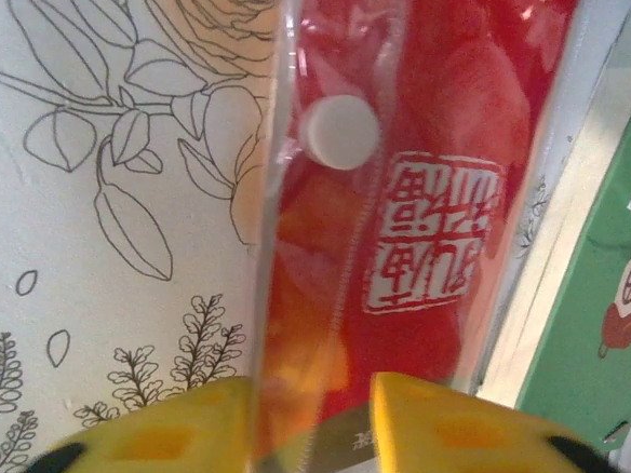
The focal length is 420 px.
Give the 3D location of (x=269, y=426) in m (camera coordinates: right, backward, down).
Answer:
(-0.011, -0.098, 0.044)

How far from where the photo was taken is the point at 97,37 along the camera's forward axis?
0.06m

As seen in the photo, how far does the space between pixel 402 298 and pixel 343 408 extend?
0.103ft

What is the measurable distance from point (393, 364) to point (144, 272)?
0.213 ft

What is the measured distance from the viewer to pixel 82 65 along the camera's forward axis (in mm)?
61

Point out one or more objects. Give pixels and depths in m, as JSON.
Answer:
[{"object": "red pack", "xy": [425, 136], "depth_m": 0.090}, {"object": "green pack", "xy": [580, 352], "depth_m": 0.134}]

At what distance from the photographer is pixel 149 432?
0.233 ft

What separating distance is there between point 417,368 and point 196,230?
70 millimetres

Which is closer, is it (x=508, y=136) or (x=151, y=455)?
(x=151, y=455)

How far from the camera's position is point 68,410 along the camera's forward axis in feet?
0.25

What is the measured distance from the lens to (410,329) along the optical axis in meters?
0.11

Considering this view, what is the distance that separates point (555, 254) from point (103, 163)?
12.0cm

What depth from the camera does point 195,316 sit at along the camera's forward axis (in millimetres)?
82

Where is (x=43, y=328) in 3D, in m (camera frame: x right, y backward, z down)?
(-0.045, -0.069, 0.015)

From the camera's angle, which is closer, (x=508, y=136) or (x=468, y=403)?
(x=468, y=403)

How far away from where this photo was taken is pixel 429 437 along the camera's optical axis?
68 mm

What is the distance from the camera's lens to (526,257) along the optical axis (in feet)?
0.42

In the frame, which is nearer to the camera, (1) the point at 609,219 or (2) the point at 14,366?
(2) the point at 14,366
